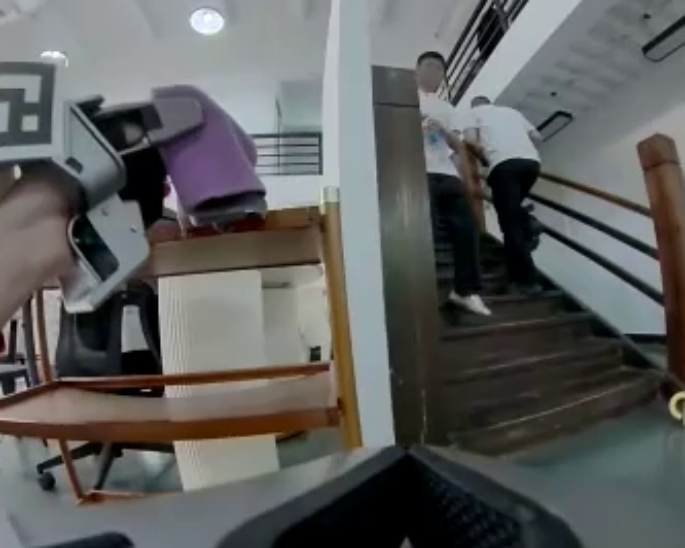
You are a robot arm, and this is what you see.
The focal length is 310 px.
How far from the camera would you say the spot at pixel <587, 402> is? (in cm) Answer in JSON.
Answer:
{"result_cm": 85.8}
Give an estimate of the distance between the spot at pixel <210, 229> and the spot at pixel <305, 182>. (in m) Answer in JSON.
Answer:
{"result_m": 4.823}
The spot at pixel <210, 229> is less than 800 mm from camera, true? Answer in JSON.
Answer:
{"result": true}
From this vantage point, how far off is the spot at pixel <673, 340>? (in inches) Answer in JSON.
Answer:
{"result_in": 33.3}
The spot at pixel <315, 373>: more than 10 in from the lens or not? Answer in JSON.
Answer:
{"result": true}
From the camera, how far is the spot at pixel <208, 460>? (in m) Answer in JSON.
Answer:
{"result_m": 0.685}
